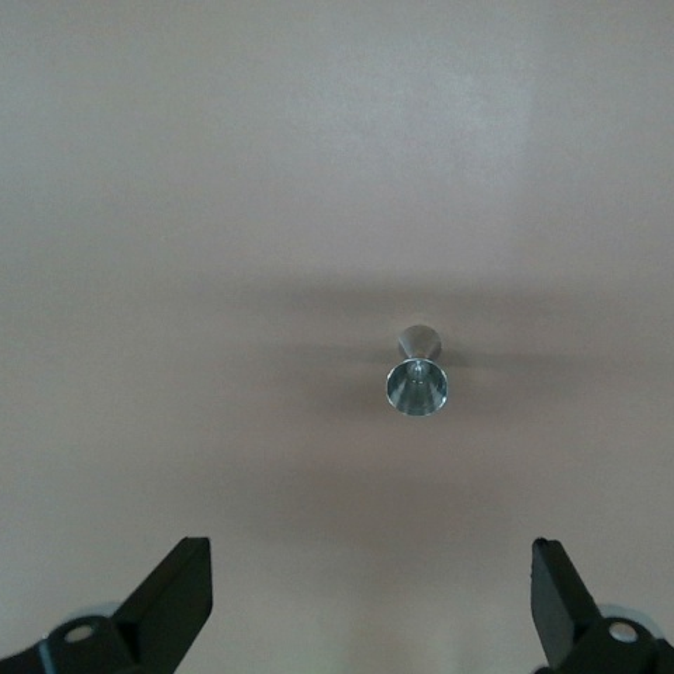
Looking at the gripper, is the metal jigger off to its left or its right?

Right

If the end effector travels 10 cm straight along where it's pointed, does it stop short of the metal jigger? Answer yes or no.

Yes

